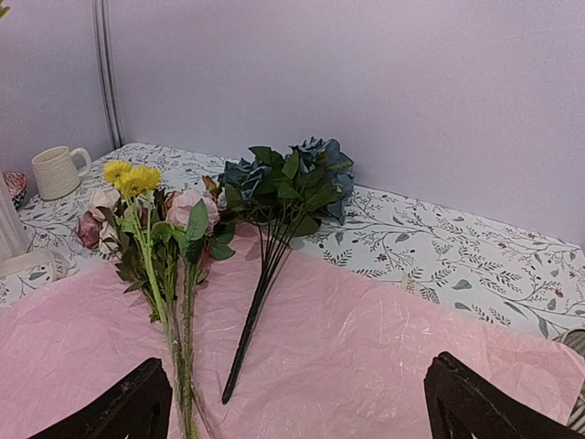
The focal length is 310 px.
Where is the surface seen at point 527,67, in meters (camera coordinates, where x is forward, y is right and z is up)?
(0.339, 0.354, 0.228)

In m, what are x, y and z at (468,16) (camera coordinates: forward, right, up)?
(0.343, 0.259, 0.299)

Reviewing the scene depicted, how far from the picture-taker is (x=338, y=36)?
1.457ft

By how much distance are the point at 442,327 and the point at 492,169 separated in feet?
1.08

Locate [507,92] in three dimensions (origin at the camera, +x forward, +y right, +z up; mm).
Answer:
(376, 331, 193)

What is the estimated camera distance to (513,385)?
0.615ft

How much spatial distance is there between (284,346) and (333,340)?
0.158 feet

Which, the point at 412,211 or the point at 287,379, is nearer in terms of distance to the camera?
the point at 287,379

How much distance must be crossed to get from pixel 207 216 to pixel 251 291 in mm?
103

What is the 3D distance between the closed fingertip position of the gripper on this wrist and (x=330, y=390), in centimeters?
18.5

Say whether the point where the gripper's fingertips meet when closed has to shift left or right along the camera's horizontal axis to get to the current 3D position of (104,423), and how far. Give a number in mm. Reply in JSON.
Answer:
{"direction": "left", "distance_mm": 48}

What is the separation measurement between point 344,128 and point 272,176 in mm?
191

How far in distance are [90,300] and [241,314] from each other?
0.625 feet

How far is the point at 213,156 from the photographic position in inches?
26.51

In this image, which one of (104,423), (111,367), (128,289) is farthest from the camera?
(128,289)

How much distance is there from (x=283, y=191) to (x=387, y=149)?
239 millimetres

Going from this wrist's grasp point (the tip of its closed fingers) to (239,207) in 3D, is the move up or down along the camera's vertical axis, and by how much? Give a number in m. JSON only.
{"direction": "up", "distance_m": 0.068}

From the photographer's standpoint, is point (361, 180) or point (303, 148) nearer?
point (303, 148)

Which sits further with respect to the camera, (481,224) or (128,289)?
(481,224)

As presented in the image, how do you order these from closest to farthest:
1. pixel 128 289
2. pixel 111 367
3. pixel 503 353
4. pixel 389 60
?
pixel 503 353 → pixel 111 367 → pixel 128 289 → pixel 389 60

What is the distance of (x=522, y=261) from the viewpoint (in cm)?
39.4

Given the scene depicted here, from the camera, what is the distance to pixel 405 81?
0.44 meters

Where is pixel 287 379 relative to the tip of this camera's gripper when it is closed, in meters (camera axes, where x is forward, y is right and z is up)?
(0.164, -0.007, -0.094)

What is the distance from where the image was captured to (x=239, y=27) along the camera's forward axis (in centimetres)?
49.8

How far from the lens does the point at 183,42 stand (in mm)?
557

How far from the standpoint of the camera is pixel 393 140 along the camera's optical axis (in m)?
0.50

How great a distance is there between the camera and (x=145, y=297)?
1.063ft
